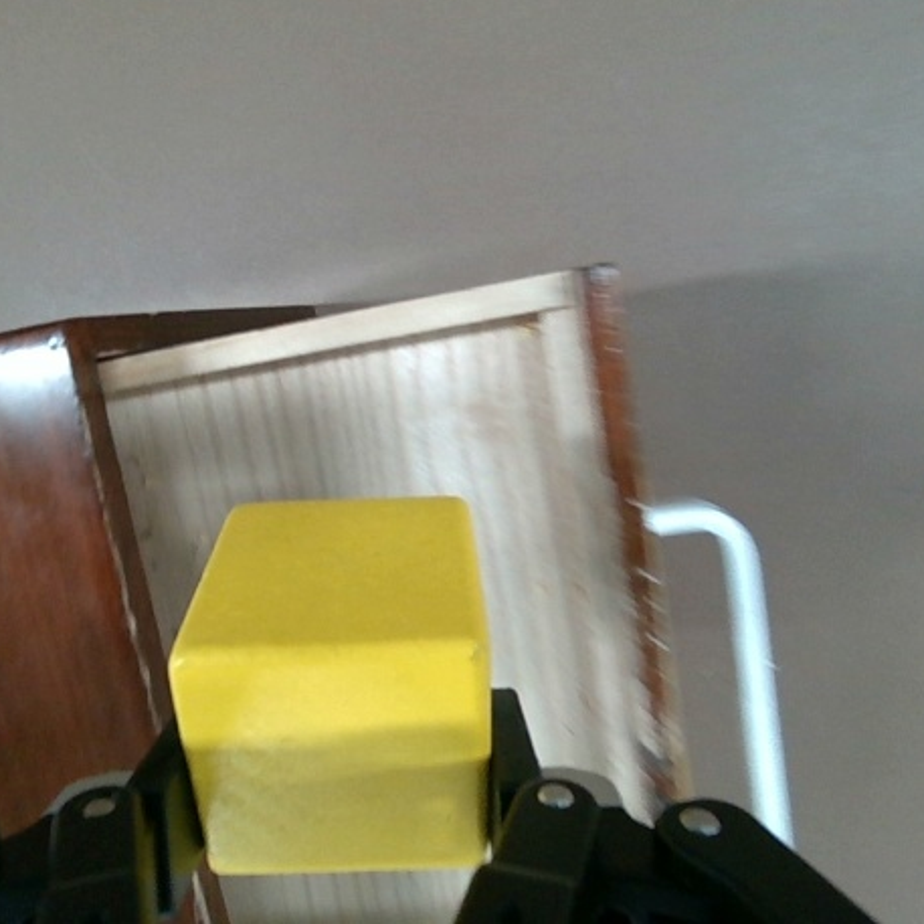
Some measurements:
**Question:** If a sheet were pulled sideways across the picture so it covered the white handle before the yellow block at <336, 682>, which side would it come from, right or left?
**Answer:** right

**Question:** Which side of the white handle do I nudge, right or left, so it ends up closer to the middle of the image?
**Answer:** right

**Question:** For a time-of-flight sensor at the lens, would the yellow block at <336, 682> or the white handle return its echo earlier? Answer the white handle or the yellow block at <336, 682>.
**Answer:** the yellow block

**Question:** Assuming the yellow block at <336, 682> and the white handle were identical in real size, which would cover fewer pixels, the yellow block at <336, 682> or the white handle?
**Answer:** the white handle

